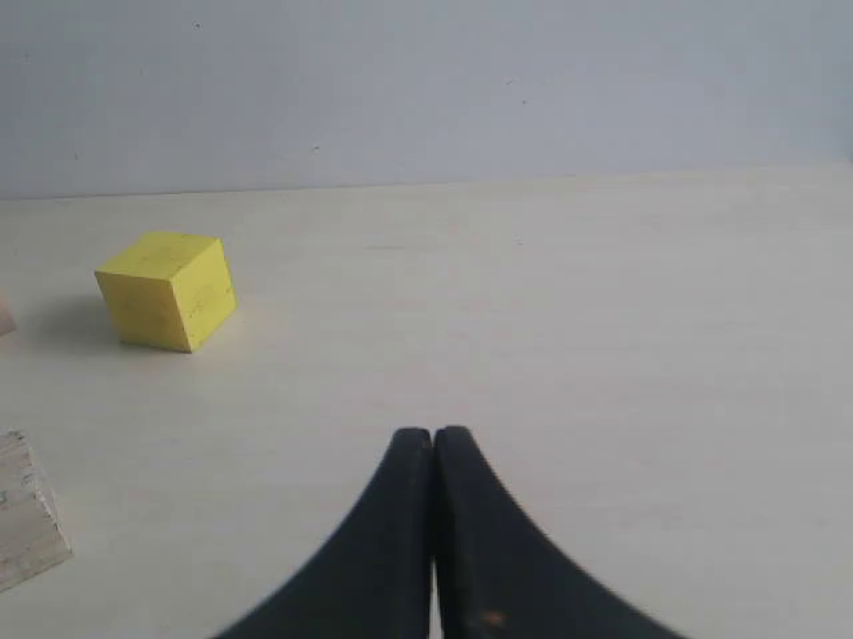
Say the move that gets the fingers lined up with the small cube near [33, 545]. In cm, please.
left by 18.2 centimeters / down by 14.5 centimeters
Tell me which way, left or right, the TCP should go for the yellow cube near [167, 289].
left
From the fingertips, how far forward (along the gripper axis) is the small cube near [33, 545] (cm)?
15.0 centimeters
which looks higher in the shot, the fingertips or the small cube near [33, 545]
the fingertips
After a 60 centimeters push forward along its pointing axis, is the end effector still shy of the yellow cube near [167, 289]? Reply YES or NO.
NO
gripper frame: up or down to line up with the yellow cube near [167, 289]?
down
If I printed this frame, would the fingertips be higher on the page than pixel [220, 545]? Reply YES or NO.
YES
